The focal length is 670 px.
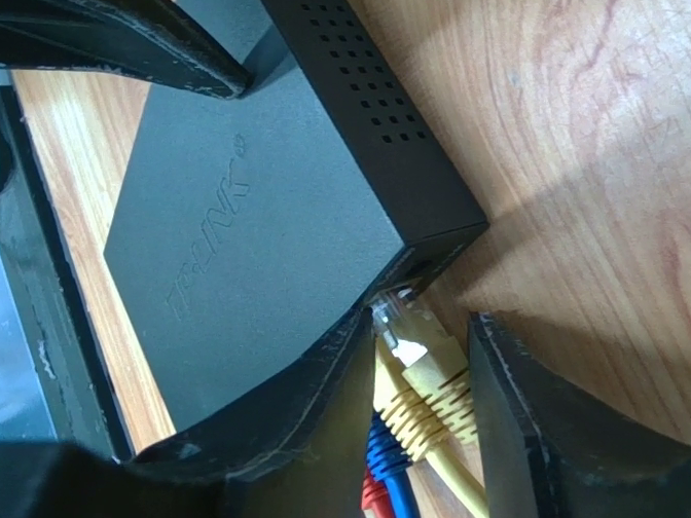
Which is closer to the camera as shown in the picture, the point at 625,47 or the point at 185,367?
the point at 625,47

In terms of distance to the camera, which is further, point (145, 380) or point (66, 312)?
point (66, 312)

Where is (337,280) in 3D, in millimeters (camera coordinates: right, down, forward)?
(-1, 5, 148)

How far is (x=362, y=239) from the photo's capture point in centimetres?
13.8

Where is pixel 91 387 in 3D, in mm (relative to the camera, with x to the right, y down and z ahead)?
(-156, 80, 437)

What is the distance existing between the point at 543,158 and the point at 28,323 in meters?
0.482

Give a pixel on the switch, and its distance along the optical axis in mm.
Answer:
[247,220], 176 mm

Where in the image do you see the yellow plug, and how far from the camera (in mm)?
[416, 366], 149 mm

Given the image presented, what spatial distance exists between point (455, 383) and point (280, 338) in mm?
49

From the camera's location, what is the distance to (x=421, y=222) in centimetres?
13.2

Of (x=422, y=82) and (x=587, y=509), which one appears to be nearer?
(x=587, y=509)

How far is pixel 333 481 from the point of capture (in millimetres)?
88

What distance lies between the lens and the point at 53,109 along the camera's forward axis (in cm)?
38.1

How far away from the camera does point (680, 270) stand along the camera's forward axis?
0.108 metres

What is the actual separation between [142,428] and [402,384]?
260mm

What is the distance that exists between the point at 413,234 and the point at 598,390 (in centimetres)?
4.8

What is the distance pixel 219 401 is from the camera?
214 mm

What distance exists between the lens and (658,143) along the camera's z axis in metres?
0.106

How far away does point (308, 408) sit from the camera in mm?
91
